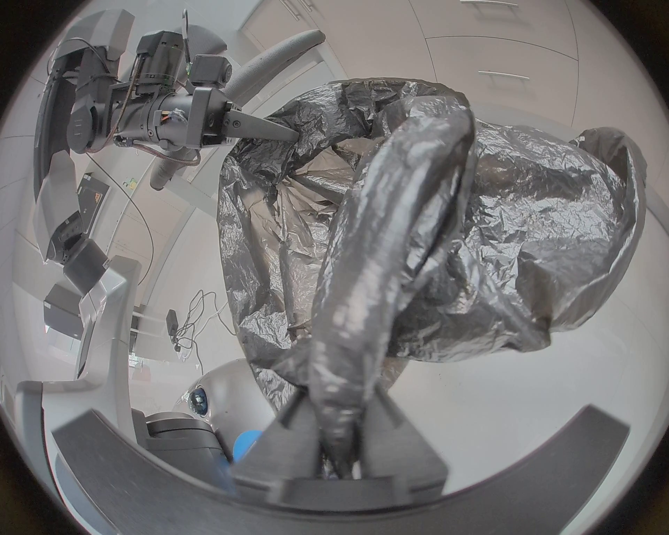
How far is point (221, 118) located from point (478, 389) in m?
0.54

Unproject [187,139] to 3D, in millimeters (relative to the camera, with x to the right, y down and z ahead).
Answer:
(-118, -103, 99)

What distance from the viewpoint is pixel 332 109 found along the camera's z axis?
0.444 ft

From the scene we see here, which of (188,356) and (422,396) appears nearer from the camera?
(422,396)

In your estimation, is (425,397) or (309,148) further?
(425,397)

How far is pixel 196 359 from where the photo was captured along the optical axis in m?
0.69

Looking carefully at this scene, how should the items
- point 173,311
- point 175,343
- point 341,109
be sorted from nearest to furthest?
point 341,109 → point 175,343 → point 173,311

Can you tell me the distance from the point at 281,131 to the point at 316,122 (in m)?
0.04

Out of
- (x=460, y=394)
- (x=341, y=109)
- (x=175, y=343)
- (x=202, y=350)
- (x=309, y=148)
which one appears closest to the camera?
(x=341, y=109)

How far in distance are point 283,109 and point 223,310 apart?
806 millimetres

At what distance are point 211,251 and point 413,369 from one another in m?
1.24

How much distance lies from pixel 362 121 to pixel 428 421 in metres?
0.48

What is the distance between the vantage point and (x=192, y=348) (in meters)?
0.74

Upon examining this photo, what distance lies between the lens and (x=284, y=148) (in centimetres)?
16.6

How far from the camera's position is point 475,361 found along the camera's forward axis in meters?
0.27

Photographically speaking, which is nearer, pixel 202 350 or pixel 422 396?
pixel 422 396

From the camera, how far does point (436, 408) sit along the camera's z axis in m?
0.27

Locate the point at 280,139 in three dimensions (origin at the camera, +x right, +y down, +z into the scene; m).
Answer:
(-0.054, -0.127, 0.151)

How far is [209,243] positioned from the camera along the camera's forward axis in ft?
3.63

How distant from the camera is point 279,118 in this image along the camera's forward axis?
14.5cm

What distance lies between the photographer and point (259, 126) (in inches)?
5.36

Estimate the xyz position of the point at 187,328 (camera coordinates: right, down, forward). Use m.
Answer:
(-0.855, 0.349, 0.834)

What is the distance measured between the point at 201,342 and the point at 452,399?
1.00m
